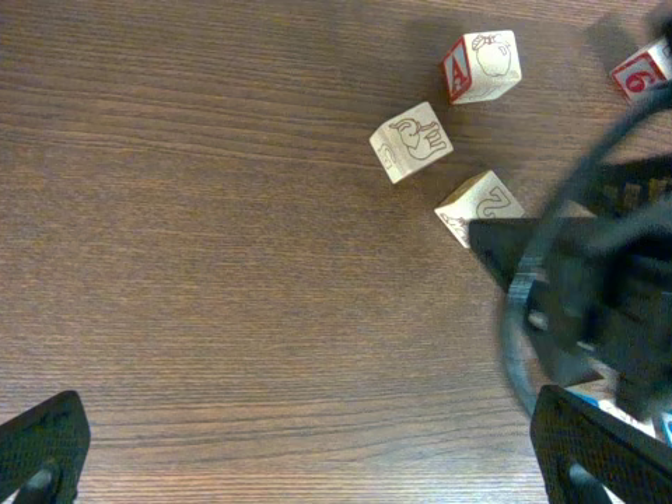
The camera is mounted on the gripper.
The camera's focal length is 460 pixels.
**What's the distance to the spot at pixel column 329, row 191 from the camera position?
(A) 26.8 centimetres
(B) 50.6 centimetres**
A

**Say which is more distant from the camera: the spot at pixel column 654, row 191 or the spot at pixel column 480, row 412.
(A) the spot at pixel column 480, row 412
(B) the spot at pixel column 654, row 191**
A

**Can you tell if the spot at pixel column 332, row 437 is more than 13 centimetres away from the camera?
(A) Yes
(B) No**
A

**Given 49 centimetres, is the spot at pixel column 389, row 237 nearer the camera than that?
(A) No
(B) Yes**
B

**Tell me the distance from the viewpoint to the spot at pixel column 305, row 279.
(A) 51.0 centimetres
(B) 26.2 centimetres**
B

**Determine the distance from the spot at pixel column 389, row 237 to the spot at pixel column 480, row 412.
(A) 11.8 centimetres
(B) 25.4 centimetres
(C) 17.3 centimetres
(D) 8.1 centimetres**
A

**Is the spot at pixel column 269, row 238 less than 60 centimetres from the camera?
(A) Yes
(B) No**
A

